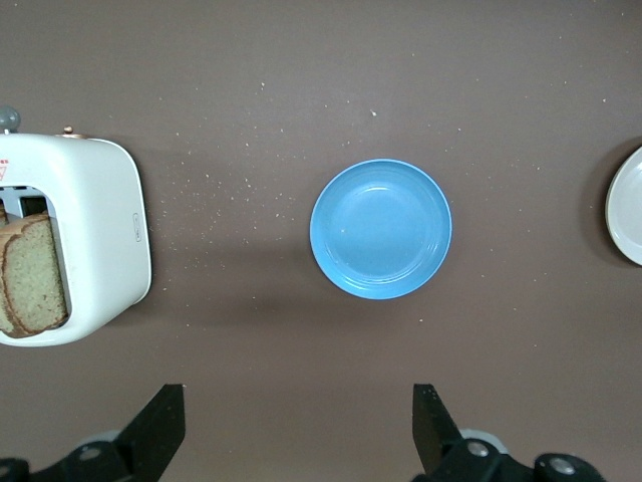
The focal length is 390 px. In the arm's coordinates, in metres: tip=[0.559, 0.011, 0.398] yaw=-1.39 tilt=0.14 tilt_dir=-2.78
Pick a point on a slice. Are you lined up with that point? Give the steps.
Slice: pixel (32, 295)
Where the gripper would land: (309, 230)
Error right in the image ≈ -0.260 m
Error up in the image ≈ -0.022 m
Image right, in the arm's axes = (cos(yaw), sin(yaw)) = (cos(-1.39), sin(-1.39)) = (0.180, -0.984)
Image up, in the arm's axes = (-sin(yaw), cos(yaw)) = (0.984, 0.180)
Move = error right × image right + error up × image up = -0.260 × (0.180, -0.984) + (-0.022) × (0.984, 0.180) = (-0.068, 0.252) m
New position = tip + move = (0.559, 0.011) + (-0.068, 0.252) = (0.491, 0.263) m
Distance to move = √((-0.068)² + 0.252²) = 0.261 m
Lined up (within 0.02 m)? 0.261 ≥ 0.02, so no
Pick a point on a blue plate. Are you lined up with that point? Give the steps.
Blue plate: pixel (382, 223)
Where the gripper would land: (309, 230)
Error right in the image ≈ 0.103 m
Error up in the image ≈ 0.004 m
Image right, in the arm's axes = (cos(yaw), sin(yaw)) = (cos(-1.39), sin(-1.39)) = (0.180, -0.984)
Image up, in the arm's axes = (-sin(yaw), cos(yaw)) = (0.984, 0.180)
Move = error right × image right + error up × image up = 0.103 × (0.180, -0.984) + 0.004 × (0.984, 0.180) = (0.022, -0.101) m
New position = tip + move = (0.559, 0.011) + (0.022, -0.101) = (0.581, -0.090) m
Distance to move = √(0.022² + (-0.101)²) = 0.103 m
Lined up (within 0.02 m)? 0.103 ≥ 0.02, so no
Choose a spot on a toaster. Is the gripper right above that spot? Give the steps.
Toaster: pixel (78, 178)
Where the gripper would land: (309, 230)
Error right in the image ≈ -0.232 m
Error up in the image ≈ 0.083 m
Image right, in the arm's axes = (cos(yaw), sin(yaw)) = (cos(-1.39), sin(-1.39)) = (0.180, -0.984)
Image up, in the arm's axes = (-sin(yaw), cos(yaw)) = (0.984, 0.180)
Move = error right × image right + error up × image up = -0.232 × (0.180, -0.984) + 0.083 × (0.984, 0.180) = (0.040, 0.243) m
New position = tip + move = (0.559, 0.011) + (0.040, 0.243) = (0.599, 0.254) m
Distance to move = √(0.040² + 0.243²) = 0.246 m
Lined up (within 0.02 m)? 0.246 ≥ 0.02, so no
